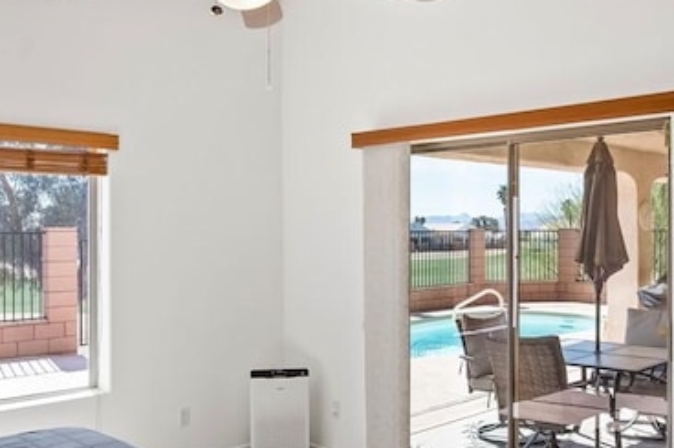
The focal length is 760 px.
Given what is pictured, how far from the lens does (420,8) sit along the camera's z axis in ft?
14.5

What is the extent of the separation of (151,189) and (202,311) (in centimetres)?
84

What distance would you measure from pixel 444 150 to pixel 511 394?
56.1 inches

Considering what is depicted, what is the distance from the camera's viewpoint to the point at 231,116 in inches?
199

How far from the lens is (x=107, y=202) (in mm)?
4537

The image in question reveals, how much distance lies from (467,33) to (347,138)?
3.51ft

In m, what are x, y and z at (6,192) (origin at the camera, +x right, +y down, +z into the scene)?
(-1.83, -0.17, 4.29)

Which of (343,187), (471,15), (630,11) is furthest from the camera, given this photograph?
(343,187)

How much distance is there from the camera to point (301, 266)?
518 centimetres

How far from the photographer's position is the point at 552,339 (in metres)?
3.96

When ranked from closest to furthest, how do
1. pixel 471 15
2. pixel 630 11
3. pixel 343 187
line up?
pixel 630 11 < pixel 471 15 < pixel 343 187

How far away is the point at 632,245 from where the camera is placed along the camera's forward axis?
3608 mm

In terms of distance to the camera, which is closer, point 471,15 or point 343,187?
point 471,15

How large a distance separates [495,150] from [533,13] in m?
0.75

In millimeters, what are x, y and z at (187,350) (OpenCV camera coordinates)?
(-937, 795, 4819)

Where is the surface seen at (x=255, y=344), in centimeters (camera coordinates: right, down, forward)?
(-55, 81, 514)

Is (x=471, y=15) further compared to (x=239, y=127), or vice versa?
(x=239, y=127)

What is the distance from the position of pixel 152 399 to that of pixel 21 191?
57.2 inches

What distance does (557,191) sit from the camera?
12.8 feet

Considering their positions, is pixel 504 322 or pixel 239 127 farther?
pixel 239 127

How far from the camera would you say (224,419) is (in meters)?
4.98

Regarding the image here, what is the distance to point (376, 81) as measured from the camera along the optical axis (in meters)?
4.68

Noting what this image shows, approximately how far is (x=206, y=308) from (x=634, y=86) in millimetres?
2865
